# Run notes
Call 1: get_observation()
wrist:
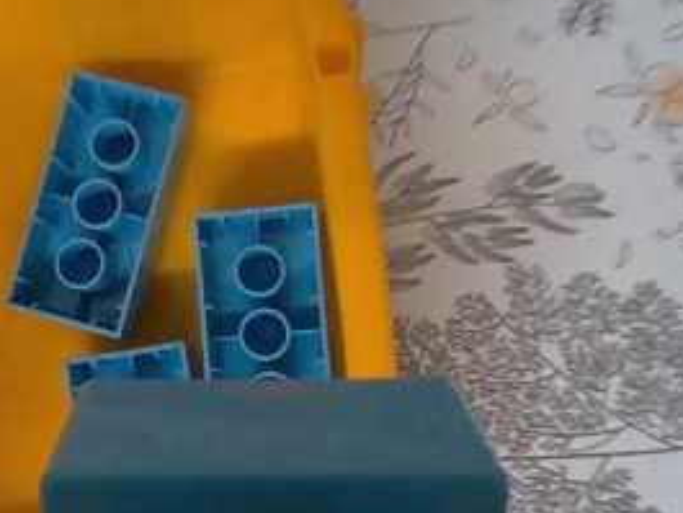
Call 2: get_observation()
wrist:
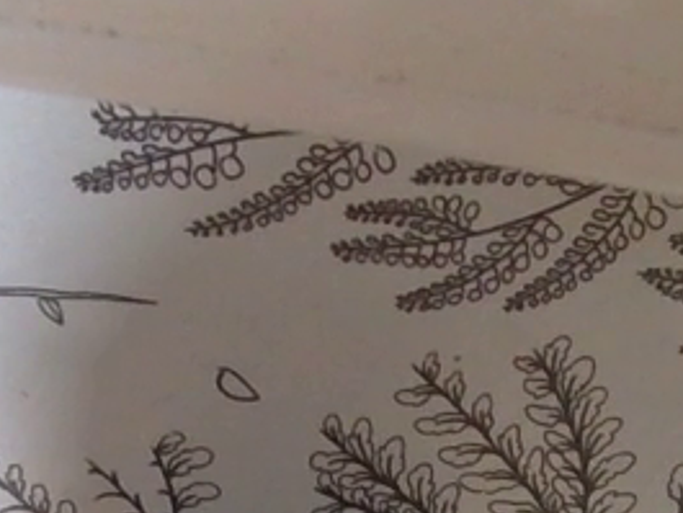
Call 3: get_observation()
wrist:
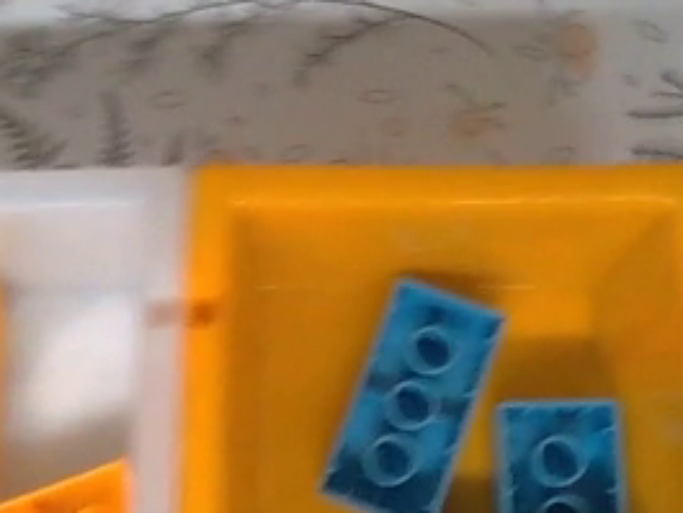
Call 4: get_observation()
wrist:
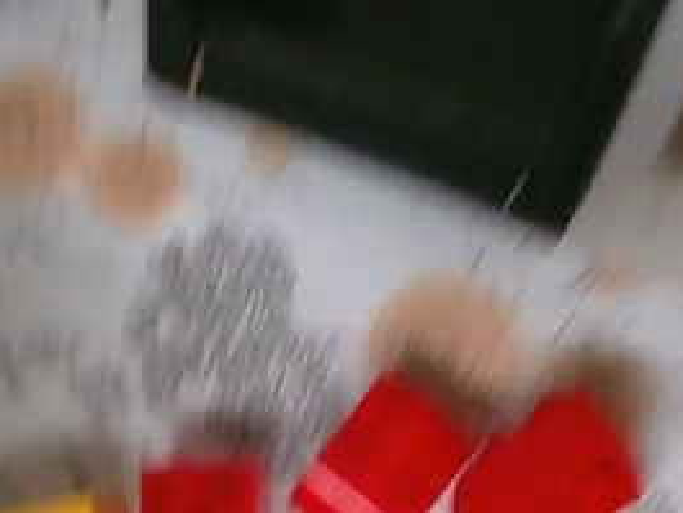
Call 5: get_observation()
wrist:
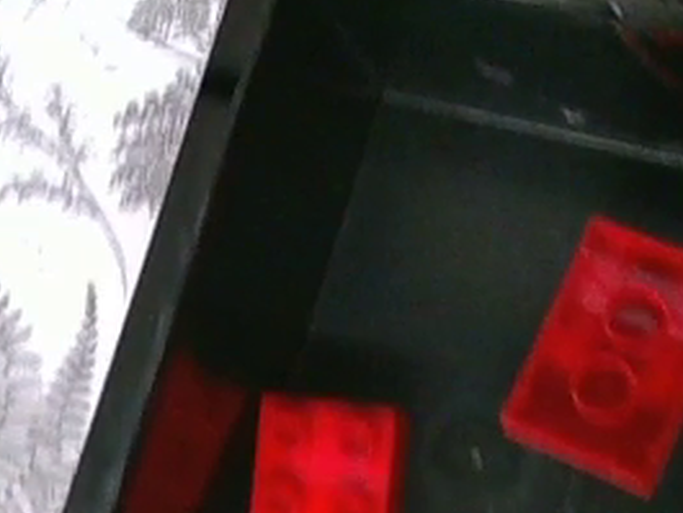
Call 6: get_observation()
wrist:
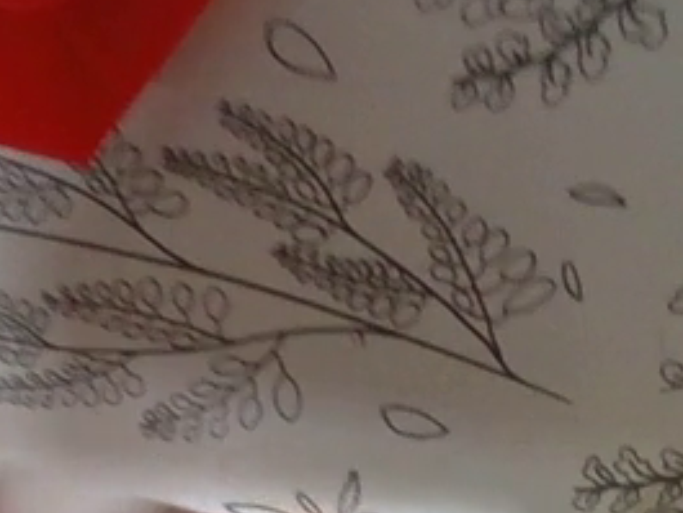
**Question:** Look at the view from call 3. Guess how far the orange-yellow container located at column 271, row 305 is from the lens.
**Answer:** about 299 mm

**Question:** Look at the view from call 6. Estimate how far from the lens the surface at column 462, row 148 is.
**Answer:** about 91 mm

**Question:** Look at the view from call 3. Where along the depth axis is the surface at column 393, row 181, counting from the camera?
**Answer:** about 232 mm

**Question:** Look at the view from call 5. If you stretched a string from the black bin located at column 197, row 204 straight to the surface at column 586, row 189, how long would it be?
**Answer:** about 101 mm

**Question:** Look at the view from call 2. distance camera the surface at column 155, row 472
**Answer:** about 90 mm

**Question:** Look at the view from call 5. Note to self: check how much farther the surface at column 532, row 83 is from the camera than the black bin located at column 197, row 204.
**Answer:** about 34 mm

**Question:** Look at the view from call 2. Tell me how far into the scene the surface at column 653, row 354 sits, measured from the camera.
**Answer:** about 91 mm

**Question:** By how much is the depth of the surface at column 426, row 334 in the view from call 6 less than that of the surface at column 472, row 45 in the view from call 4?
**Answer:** 200 mm

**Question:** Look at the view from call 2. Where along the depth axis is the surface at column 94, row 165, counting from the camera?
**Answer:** about 83 mm

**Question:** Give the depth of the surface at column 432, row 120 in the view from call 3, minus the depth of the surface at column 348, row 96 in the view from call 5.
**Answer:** 86 mm

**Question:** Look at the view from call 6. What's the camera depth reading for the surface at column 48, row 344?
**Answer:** about 97 mm

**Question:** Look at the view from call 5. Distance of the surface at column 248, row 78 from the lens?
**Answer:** about 186 mm

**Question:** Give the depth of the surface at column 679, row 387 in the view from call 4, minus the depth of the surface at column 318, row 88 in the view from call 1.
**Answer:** 68 mm

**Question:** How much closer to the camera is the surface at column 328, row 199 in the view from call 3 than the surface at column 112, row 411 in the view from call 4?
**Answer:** 62 mm

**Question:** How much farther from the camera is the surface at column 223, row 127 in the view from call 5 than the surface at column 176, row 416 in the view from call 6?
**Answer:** 87 mm

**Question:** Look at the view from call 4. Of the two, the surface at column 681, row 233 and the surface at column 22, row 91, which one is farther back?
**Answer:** the surface at column 22, row 91

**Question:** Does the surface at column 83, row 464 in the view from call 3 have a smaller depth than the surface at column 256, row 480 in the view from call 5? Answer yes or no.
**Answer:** no

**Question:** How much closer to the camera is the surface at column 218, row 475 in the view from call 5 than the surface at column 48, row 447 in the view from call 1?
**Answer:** 49 mm

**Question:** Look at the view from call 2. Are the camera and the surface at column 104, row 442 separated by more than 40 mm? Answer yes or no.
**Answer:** yes

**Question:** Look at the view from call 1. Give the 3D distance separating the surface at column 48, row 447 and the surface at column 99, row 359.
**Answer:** about 36 mm

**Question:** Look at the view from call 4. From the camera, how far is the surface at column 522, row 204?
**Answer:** about 254 mm

